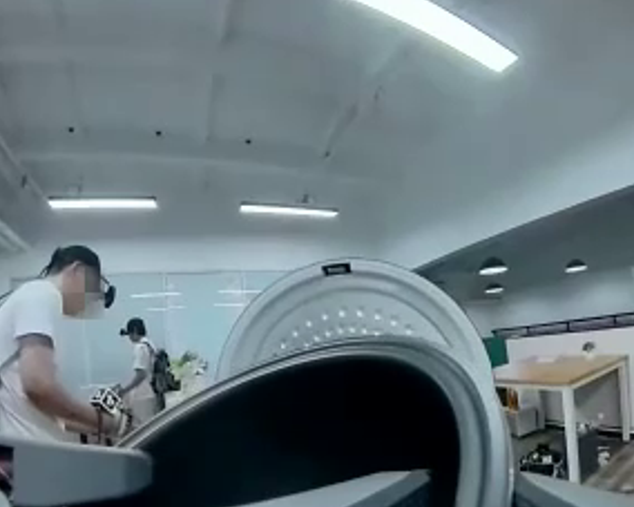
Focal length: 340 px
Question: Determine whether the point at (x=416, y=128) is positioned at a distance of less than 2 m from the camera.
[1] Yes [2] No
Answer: [2]

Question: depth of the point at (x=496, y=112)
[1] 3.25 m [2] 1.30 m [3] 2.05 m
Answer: [1]

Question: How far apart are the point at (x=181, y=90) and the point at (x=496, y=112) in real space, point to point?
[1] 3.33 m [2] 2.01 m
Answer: [1]

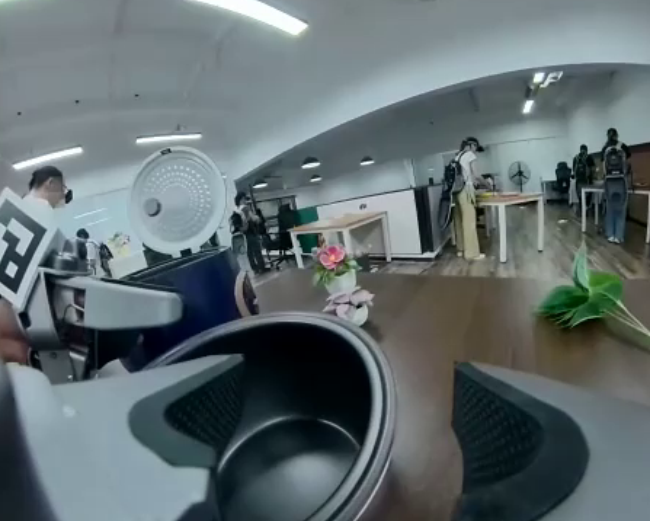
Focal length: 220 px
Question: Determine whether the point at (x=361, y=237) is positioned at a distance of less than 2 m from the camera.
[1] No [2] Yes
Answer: [1]

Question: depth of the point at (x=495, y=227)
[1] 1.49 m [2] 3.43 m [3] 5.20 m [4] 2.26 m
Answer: [2]

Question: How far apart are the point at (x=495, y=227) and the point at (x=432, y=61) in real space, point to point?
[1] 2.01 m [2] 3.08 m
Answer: [2]

